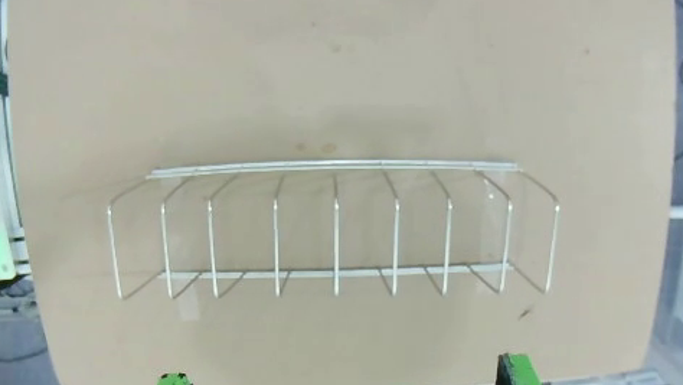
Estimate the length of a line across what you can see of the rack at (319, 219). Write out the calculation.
Physical size ≈ 11.1 cm
Edge pixels: (332, 160), (334, 294)
Size in the image = sqrt((334 - 332)^2 + (294 - 160)^2) = 134 px
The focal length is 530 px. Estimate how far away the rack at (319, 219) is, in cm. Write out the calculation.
Depth = focal length * physical size / size in the image = 530 * 11.1 / 134 = 43.9 cm
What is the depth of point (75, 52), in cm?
36.9
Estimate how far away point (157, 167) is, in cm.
40.4
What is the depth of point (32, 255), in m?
0.42
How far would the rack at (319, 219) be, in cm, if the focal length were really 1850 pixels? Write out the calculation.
Depth = focal length * physical size / size in the image = 1850 * 11.1 / 134 = 153.2 cm
